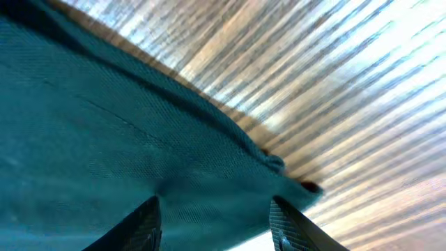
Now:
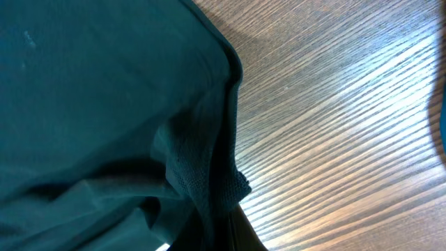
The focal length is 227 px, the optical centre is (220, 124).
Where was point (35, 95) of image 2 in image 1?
out of view
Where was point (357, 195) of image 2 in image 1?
[370, 197]
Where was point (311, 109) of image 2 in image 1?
[227, 22]
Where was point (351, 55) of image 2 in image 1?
out of view
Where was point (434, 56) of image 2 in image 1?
out of view
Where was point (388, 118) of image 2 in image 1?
out of view
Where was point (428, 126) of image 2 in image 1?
out of view
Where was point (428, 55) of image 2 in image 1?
out of view
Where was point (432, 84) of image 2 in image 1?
out of view
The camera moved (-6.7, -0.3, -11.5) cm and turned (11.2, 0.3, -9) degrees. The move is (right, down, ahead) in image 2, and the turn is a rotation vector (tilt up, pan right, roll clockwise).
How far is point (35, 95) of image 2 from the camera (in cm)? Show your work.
Same point in image 1: out of view, so can't triangulate
Depth by eye ≈ 18.7 cm
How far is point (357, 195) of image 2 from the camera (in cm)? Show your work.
Same point in image 1: (370, 197)
Lens distortion: small
Corrected for the turn = (370, 197) rotated by (-11.2, -0.3, 9) degrees = (365, 275)
Disparity in y = 275 − 195 = 80 px
Pixels from centre = 275 − 124 = 151 px
Depth = (focal length × move down − pixels from centre × move ahead) ÷ disparity = (227 × (-0.3) − 151 × (-11.5)) ÷ 80 = (-68.1 − (-1736.5)) ÷ 80 = 1668.4 ÷ 80 = 20.9 cm
